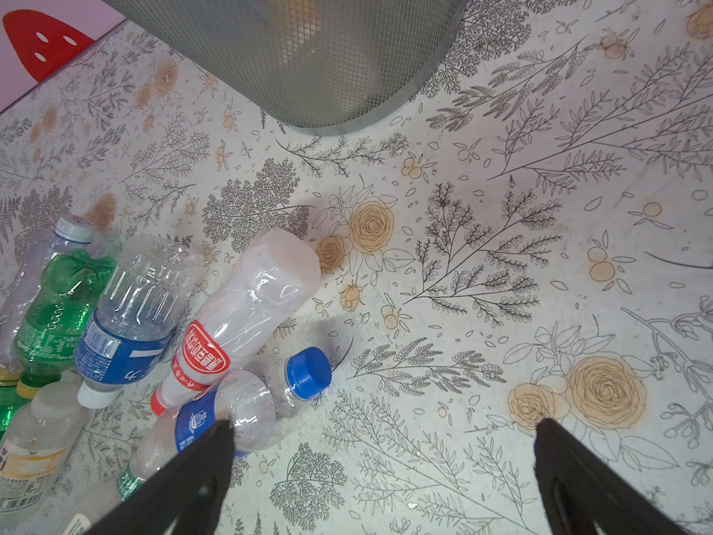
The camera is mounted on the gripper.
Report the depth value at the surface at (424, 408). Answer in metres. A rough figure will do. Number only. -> 0.22
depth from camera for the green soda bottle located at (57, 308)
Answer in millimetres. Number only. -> 350
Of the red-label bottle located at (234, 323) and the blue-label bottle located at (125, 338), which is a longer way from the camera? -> blue-label bottle
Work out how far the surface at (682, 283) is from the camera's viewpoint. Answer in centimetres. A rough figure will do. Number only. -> 16
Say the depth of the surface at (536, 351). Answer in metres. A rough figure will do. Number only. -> 0.19
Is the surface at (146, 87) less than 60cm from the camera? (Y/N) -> Y
